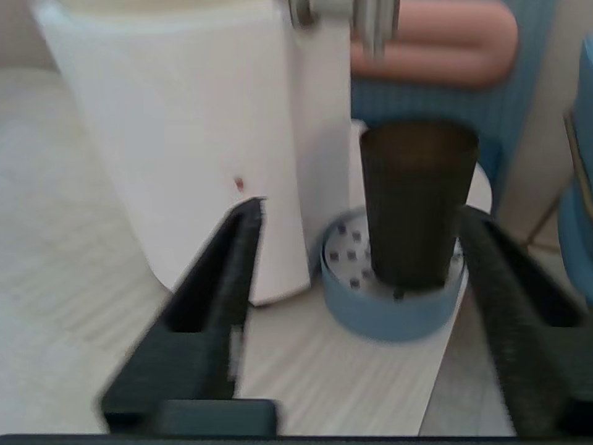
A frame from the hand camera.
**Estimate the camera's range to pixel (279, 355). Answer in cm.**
About 33.1 centimeters

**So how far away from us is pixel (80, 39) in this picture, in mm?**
About 261 millimeters

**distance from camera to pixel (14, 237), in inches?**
About 20.2 inches

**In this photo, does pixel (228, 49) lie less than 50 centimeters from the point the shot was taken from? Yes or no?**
Yes

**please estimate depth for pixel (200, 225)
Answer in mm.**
About 318 millimeters

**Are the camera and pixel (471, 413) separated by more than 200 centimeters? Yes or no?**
No

